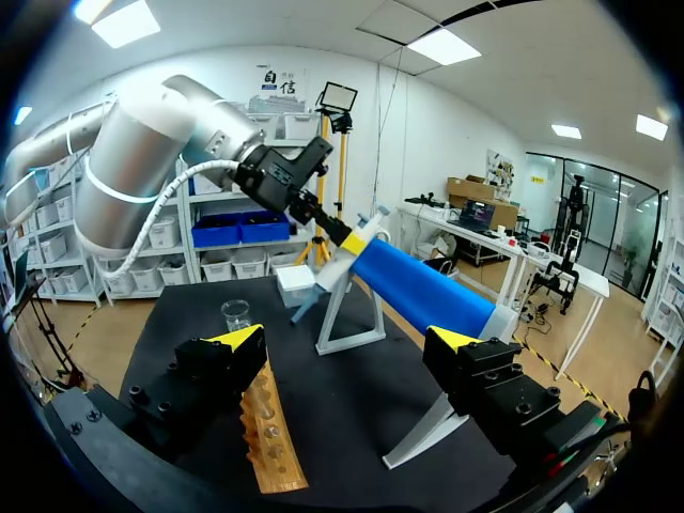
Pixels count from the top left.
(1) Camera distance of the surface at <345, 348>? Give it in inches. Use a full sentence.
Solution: The surface at <345, 348> sits 18.4 in from the camera.
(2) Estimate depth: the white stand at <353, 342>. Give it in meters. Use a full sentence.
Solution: From where the picture was taken, the white stand at <353, 342> is about 0.474 m away.
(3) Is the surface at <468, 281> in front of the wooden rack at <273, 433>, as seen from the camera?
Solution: no
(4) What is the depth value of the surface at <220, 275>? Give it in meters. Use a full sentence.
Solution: From the viewpoint of this photo, the surface at <220, 275> is 1.798 m away.
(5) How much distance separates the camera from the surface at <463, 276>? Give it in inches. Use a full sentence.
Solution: From the viewpoint of this photo, the surface at <463, 276> is 85.9 in away.
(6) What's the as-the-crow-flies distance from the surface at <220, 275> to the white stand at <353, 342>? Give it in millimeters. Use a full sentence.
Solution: The estimated distance from the white stand at <353, 342> to the surface at <220, 275> is 1751 mm.
